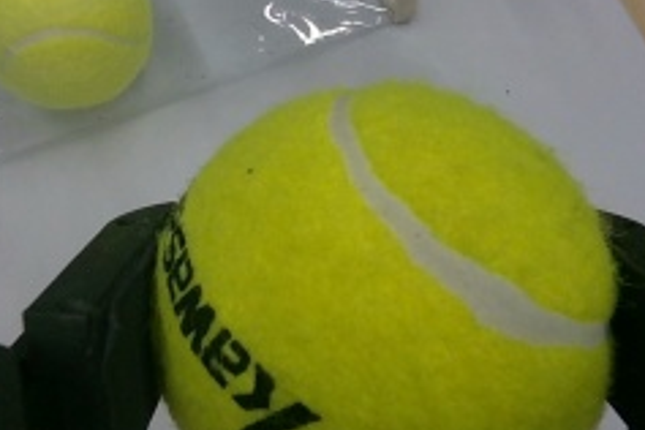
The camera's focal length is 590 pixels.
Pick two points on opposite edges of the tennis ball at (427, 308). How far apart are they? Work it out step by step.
True size ~ 5.7 cm
Endpoints: (159, 308), (610, 308)
Size in pixels = 610 - 159 = 451 px
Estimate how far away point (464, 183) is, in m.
0.07
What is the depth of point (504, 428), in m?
0.06
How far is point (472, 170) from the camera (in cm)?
6.9
